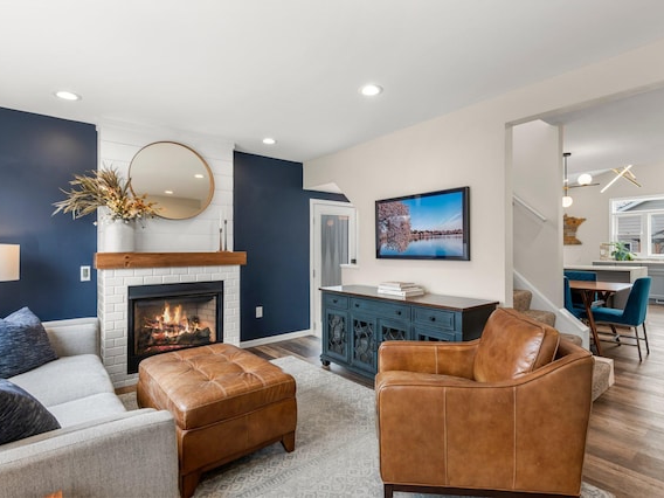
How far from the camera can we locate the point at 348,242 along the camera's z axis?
5485 mm

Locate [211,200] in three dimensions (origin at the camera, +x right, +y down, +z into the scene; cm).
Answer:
(-125, -50, 382)

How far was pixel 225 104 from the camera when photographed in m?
2.97

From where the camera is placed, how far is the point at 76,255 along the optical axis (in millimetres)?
3329

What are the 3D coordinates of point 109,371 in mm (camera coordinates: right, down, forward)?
(-1892, 1039, 3145)

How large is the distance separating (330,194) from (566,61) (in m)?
3.38

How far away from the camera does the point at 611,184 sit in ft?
24.0

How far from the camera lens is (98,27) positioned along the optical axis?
193cm

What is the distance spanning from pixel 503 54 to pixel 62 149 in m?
3.58

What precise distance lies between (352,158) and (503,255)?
2059mm

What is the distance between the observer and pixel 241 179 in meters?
4.36

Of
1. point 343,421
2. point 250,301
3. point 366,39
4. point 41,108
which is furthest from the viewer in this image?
point 250,301

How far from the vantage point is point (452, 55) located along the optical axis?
2193 mm

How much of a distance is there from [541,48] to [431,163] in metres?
1.30

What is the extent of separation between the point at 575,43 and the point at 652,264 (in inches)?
274

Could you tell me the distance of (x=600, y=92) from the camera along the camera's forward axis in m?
2.28

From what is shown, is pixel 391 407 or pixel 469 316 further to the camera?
pixel 469 316

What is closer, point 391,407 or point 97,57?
point 391,407

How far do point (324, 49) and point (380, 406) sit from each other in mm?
1941

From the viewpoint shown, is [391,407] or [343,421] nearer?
[391,407]

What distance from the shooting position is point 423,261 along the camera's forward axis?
3.41 metres

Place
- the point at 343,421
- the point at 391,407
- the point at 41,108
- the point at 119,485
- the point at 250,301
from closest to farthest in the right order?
the point at 119,485 < the point at 391,407 < the point at 343,421 < the point at 41,108 < the point at 250,301

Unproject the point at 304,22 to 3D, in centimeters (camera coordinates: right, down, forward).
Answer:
(-14, -116, 188)
